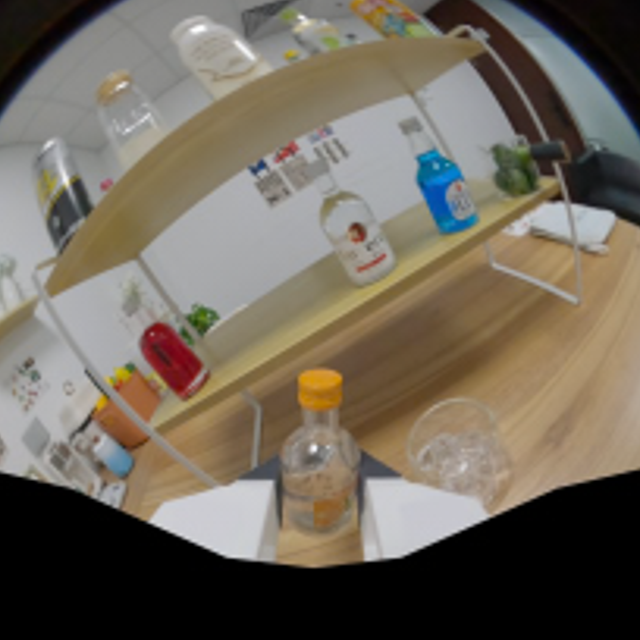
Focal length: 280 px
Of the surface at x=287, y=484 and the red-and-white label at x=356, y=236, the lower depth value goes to the surface at x=287, y=484.
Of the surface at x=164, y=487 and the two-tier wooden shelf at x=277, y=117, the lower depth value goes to the two-tier wooden shelf at x=277, y=117.
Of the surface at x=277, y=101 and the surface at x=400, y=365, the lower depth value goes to the surface at x=277, y=101.
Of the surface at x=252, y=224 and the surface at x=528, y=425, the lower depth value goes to the surface at x=528, y=425.
